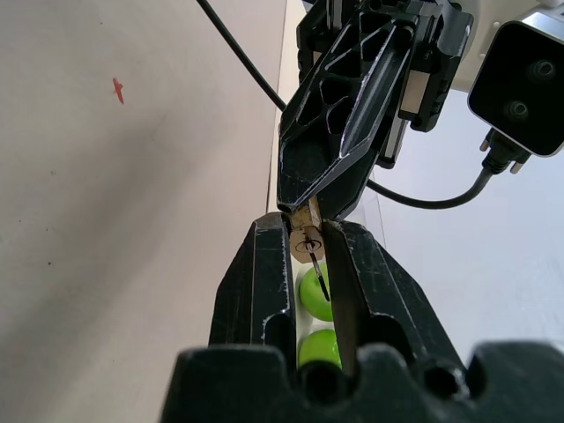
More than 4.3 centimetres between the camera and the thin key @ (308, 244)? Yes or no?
yes
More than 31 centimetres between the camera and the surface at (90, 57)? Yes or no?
no
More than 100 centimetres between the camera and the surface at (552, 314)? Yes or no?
no
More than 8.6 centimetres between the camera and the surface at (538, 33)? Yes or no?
yes
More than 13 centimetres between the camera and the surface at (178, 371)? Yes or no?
no
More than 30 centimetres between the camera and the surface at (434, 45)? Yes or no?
no
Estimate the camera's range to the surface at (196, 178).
27.0 centimetres
